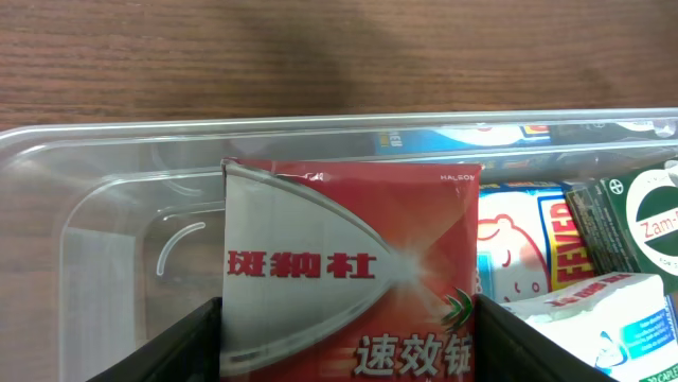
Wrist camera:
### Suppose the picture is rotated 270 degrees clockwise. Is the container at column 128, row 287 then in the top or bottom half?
Bottom.

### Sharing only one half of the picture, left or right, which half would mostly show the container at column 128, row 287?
Left.

